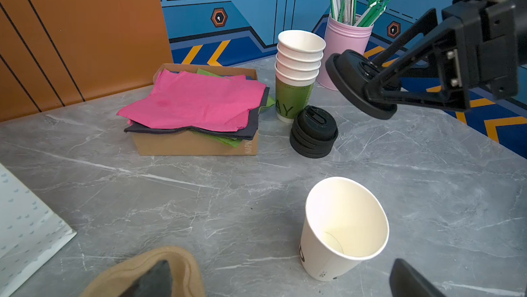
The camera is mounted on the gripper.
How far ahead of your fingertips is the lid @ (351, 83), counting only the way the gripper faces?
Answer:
about 16 centimeters
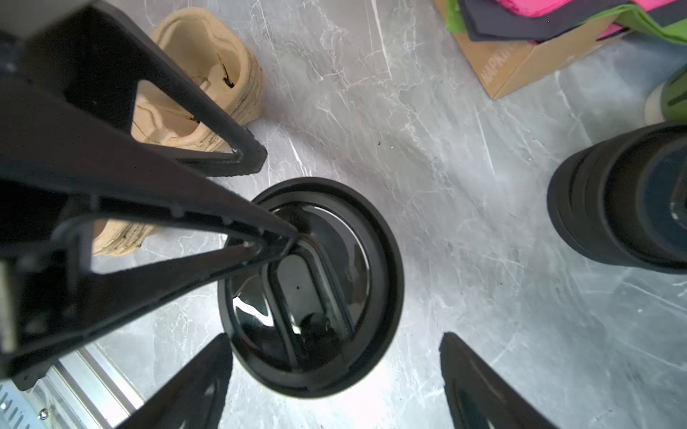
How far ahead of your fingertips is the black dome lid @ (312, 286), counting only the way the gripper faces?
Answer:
about 1 centimeter
